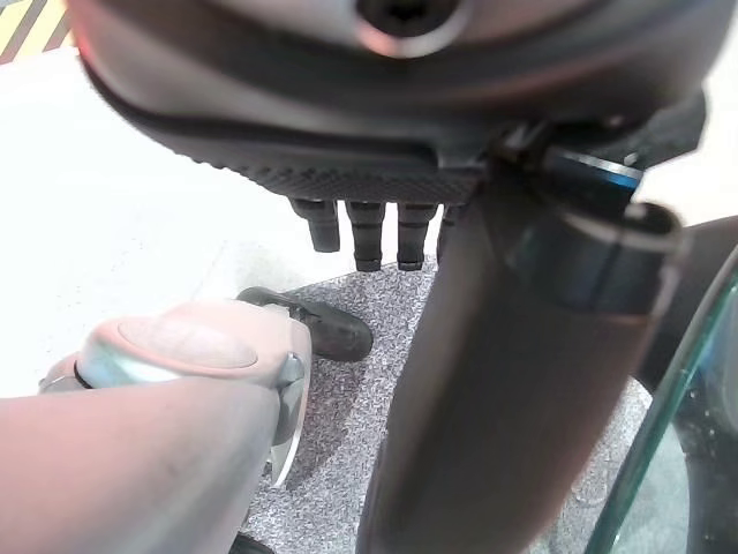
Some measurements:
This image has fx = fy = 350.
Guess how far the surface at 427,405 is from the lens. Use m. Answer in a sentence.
The depth of the surface at 427,405 is 0.080 m.

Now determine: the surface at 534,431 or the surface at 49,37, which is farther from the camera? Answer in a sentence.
Between the surface at 534,431 and the surface at 49,37, the greater distance from the camera belongs to the surface at 49,37.

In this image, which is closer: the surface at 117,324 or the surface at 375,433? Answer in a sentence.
Weighing the surface at 117,324 against the surface at 375,433 for camera distance, the nearer is the surface at 117,324.

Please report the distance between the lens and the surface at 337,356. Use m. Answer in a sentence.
Along the camera's viewing axis, the surface at 337,356 is 0.528 m out.

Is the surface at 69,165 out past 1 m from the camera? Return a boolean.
False

